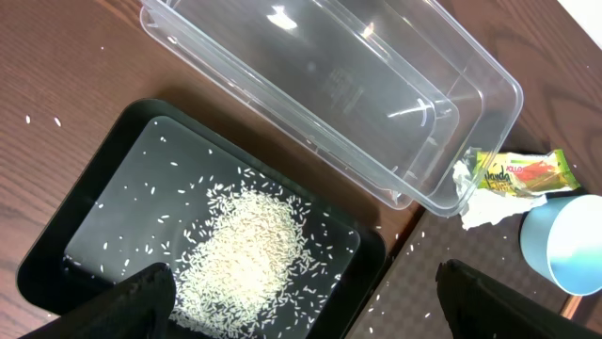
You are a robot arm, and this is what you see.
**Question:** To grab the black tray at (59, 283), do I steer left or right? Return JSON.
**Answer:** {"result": "left"}

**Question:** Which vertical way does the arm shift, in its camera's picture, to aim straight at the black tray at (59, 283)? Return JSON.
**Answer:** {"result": "down"}

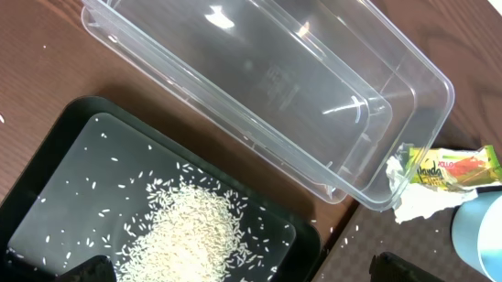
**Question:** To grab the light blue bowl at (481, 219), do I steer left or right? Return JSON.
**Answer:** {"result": "right"}

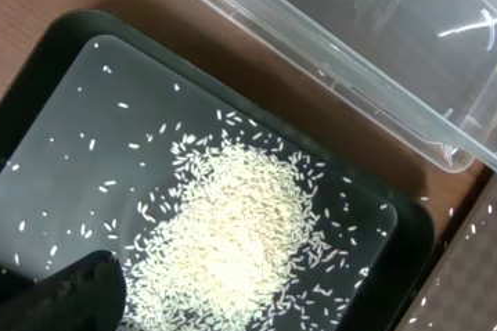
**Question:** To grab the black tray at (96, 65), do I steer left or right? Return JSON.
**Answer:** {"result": "left"}

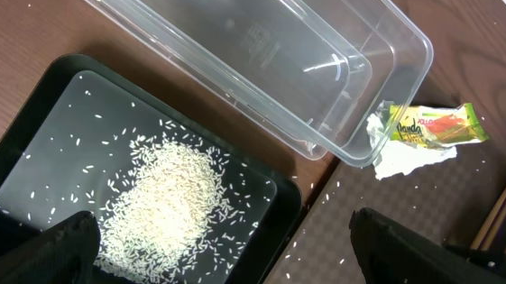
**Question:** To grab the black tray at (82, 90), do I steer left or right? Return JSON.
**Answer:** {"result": "left"}

